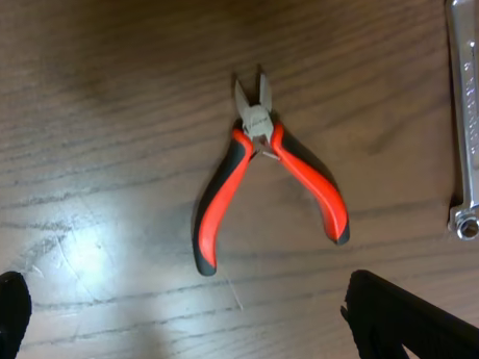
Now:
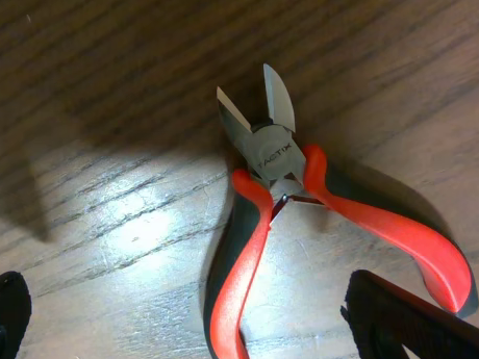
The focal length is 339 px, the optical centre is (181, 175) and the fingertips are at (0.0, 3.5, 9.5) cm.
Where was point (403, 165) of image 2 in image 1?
[321, 149]
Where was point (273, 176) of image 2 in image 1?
[255, 133]
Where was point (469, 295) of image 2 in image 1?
[345, 227]
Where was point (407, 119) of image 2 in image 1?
[325, 123]
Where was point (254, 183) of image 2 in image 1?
[244, 135]
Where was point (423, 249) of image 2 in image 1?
[326, 195]
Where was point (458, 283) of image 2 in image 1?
[340, 219]
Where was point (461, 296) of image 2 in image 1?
[341, 227]
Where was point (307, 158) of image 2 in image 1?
[274, 127]
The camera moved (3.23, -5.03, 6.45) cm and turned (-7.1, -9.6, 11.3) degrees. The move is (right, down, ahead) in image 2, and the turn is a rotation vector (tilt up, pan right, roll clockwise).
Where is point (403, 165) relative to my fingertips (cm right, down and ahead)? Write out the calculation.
Same point in image 1: (321, 149)
Lens distortion: small
Corrected for the turn = (321, 149) rotated by (7.1, 9.6, -11.3) degrees = (384, 66)
Shift in y = 66 - 165 = -99 px
Pixels from centre = 66 - 175 = -109 px
Depth = (focal length * move down - pixels from centre * move ahead) / shift = (339 * (-5.03) - (-109) * 6.45) / (-99) = (-1705.17 - (-703.05)) / (-99) = -1002.12 / (-99) = 10.1 cm
Right of the camera = (x - centre x) * depth / focal length = (403 - 181) * 10.1 / 339 = 6.6 cm
Down from the camera = (y - centre y) * depth / focal length = (165 - 175) * 10.1 / 339 = -0.3 cm
From the fingertips = (right, down, depth) - fingertips = (6.6, -0.3, 10.1) - (0.0, 3.5, 9.5) = (6.6, -3.8, 0.6) cm
Would closing now pinch that exact spot? no
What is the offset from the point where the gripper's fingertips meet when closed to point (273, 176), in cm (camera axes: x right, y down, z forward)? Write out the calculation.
Same point in image 1: (255, 133)
Lens distortion: small
Corrected for the turn = (255, 133) rotated by (7.1, 9.6, -11.3) degrees = (305, 65)
Shift in y = 65 - 176 = -111 px
Pixels from centre = 65 - 175 = -110 px
Depth = (focal length * move down - pixels from centre * move ahead) / shift = (339 * (-5.03) - (-110) * 6.45) / (-111) = (-1705.17 - (-709.5)) / (-111) = -995.67 / (-111) = 9.0 cm
Right of the camera = (x - centre x) * depth / focal length = (273 - 181) * 9.0 / 339 = 2.4 cm
Down from the camera = (y - centre y) * depth / focal length = (176 - 175) * 9.0 / 339 = 0.0 cm
From the fingertips = (right, down, depth) - fingertips = (2.4, 0.0, 9.0) - (0.0, 3.5, 9.5) = (2.4, -3.5, -0.5) cm
Would closing now pinch that exact spot? no
